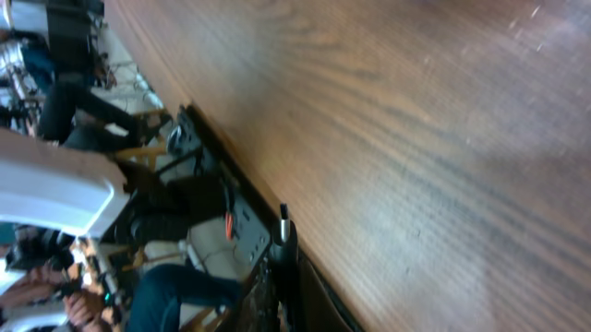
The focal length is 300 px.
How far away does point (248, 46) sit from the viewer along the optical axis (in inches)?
13.47

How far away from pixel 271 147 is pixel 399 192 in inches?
6.12

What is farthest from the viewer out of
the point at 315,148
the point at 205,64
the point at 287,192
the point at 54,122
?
the point at 54,122

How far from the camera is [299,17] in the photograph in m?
0.283

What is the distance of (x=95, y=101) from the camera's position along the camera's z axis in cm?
181.8

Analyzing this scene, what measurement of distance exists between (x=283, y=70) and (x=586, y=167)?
246 mm

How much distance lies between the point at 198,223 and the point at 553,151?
1.054 ft

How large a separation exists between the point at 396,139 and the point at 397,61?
0.060 m

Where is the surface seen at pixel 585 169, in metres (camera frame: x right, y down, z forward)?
(0.163, 0.003, 0.165)

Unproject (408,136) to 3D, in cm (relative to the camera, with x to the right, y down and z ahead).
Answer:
(8.9, -2.1, 23.1)

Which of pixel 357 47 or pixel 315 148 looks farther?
pixel 315 148

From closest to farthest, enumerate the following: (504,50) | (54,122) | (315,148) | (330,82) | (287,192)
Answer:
(504,50) < (330,82) < (315,148) < (287,192) < (54,122)

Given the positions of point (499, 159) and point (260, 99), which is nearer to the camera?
point (499, 159)

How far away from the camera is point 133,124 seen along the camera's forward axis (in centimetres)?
187.5

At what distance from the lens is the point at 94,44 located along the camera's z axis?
304.7cm

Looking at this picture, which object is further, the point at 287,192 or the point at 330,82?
the point at 287,192

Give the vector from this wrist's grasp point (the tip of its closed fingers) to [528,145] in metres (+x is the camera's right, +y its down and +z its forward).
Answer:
(0.143, -0.047, 0.085)

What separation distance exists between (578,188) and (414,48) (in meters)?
0.132

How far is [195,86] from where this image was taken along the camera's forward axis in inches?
17.36

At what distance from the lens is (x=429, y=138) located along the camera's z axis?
220mm

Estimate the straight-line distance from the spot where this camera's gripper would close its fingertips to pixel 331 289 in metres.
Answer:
0.251

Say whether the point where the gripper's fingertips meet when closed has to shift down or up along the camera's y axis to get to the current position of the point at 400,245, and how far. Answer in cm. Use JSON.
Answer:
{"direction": "down", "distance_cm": 3.4}

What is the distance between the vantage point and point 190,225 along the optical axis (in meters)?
0.333

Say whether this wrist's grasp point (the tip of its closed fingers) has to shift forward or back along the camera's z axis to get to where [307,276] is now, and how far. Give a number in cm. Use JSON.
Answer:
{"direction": "back", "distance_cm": 1.7}

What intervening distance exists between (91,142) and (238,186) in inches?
55.65

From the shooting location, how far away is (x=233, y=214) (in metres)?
0.384

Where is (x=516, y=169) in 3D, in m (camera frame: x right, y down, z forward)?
(0.141, 0.003, 0.187)
